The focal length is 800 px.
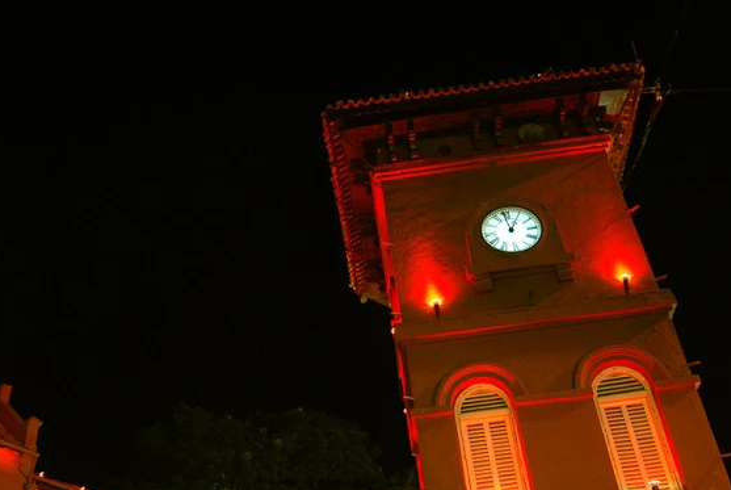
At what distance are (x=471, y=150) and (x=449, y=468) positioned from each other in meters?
6.04

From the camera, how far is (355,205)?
16.6m

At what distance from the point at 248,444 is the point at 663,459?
681 inches

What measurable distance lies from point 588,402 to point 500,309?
6.59 feet

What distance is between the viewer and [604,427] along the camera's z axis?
11.8 meters

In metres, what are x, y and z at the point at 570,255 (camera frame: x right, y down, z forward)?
(3.33, 0.18, 13.32)

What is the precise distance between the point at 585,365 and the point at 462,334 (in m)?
1.88

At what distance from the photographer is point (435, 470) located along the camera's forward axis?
11500 millimetres

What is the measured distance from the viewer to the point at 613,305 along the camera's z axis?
12605 mm

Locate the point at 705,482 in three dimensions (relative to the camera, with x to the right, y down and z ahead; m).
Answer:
(4.62, 3.24, 11.12)

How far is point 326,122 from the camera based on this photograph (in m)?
14.8

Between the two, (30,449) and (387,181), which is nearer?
(387,181)

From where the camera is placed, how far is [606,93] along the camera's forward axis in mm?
14834

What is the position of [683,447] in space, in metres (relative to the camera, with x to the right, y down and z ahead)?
(4.45, 2.84, 11.45)

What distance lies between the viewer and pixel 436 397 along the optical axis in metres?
12.1

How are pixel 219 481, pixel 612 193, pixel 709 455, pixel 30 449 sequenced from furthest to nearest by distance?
pixel 219 481
pixel 30 449
pixel 612 193
pixel 709 455

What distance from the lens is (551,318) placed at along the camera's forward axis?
41.3 feet

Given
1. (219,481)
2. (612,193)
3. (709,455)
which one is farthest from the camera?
(219,481)

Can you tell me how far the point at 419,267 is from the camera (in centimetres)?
1375

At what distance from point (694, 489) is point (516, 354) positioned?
3.04 metres

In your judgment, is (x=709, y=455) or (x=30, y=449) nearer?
(x=709, y=455)

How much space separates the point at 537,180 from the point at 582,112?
1.60 meters

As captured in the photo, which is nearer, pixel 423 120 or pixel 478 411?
pixel 478 411
